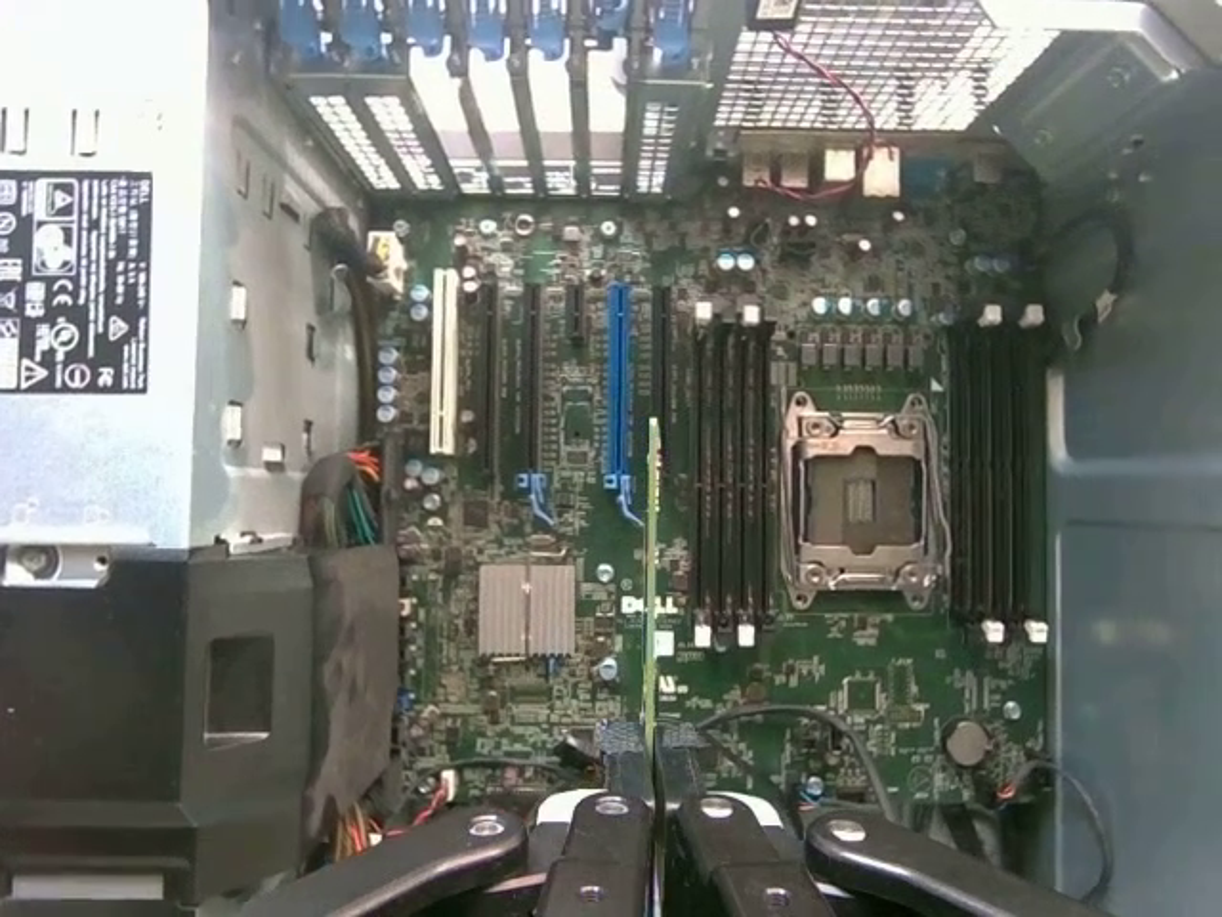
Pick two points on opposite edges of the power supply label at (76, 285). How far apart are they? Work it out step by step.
Actual size ≈ 6.3 cm
Edge pixels: (76, 172), (76, 392)
Size in pixels = 392 − 172 = 220 px
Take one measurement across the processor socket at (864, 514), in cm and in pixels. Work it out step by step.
Actual size ≈ 8.3 cm
Edge pixels: (864, 413), (864, 589)
Size in pixels = 589 − 413 = 176 px
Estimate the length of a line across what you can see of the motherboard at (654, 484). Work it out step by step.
Actual size ≈ 30.3 cm
Edge pixels: (402, 486), (1041, 482)
Size in pixels = √((1041 − 402)² + (486 − 482)²) = 639 px
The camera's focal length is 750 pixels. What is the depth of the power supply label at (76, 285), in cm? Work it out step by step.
Distance = focal length × actual size ÷ size in pixels = 750 × 6.3 ÷ 220 = 21.5 cm
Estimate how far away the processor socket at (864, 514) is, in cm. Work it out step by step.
Distance = focal length × actual size ÷ size in pixels = 750 × 8.3 ÷ 176 = 35.4 cm
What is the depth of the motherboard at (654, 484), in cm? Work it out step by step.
Distance = focal length × actual size ÷ size in pixels = 750 × 30.3 ÷ 639 = 35.6 cm
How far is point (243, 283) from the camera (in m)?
0.24
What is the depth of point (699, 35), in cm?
25.1
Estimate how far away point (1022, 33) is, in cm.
25.7
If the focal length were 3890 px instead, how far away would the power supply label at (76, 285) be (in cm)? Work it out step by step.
Distance = focal length × actual size ÷ size in pixels = 3890 × 6.3 ÷ 220 = 111.4 cm
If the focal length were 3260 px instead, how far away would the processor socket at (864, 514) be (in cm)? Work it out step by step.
Distance = focal length × actual size ÷ size in pixels = 3260 × 8.3 ÷ 176 = 153.7 cm
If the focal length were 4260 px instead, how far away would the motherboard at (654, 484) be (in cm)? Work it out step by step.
Distance = focal length × actual size ÷ size in pixels = 4260 × 30.3 ÷ 639 = 202.0 cm
